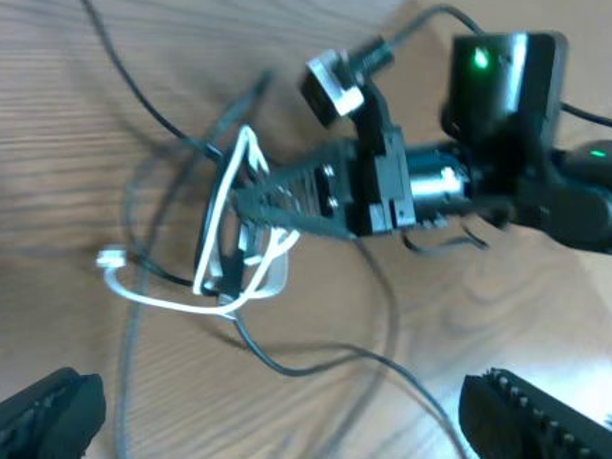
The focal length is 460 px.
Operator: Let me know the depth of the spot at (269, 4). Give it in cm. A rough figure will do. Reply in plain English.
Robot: Relative to the camera, the spot at (269, 4) sits at a depth of 59 cm.
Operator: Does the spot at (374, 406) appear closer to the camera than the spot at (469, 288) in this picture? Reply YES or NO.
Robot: YES
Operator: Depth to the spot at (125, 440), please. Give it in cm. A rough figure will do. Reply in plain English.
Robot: In camera coordinates, the spot at (125, 440) has a depth of 27 cm.
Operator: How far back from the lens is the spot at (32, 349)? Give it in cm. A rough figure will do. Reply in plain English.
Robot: The distance from the camera to the spot at (32, 349) is 26 cm.
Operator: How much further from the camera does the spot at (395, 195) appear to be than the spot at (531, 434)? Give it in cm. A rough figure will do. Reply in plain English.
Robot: The depth of the spot at (395, 195) minus the depth of the spot at (531, 434) comes out to 21 cm.
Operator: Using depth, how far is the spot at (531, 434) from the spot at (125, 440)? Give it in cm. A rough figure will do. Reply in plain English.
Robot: The actual distance between the spot at (531, 434) and the spot at (125, 440) is close to 26 cm.
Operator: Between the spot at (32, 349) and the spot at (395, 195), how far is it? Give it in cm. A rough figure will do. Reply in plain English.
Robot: The vector from the spot at (395, 195) to the spot at (32, 349) has a length of 24 cm.
